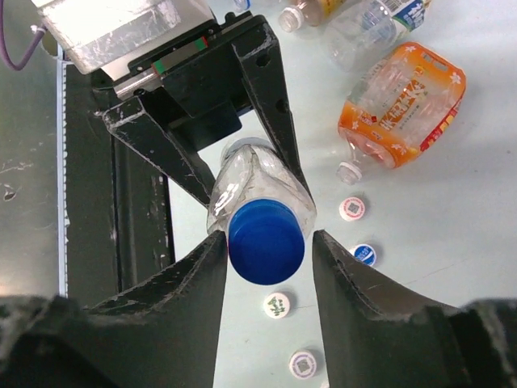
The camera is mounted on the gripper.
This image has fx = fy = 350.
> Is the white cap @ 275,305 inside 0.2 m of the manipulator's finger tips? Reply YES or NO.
NO
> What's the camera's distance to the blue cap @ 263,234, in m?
~0.133 m
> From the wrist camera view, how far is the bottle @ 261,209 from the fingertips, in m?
~0.017 m
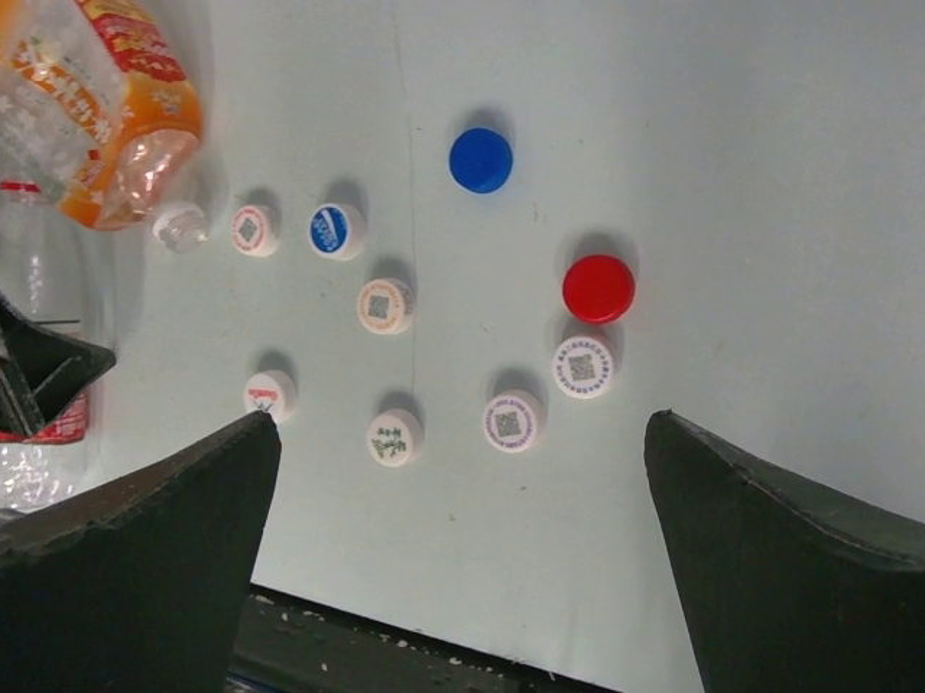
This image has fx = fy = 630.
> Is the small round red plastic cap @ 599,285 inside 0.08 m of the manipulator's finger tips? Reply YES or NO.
NO
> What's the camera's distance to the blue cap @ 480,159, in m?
~0.298 m
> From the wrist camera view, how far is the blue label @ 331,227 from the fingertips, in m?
~0.210 m
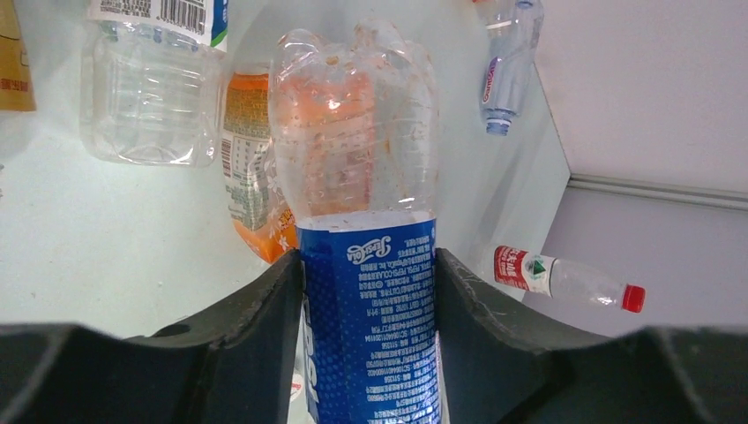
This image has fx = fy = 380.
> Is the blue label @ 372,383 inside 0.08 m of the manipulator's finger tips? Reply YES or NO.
YES
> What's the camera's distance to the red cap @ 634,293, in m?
~0.454 m
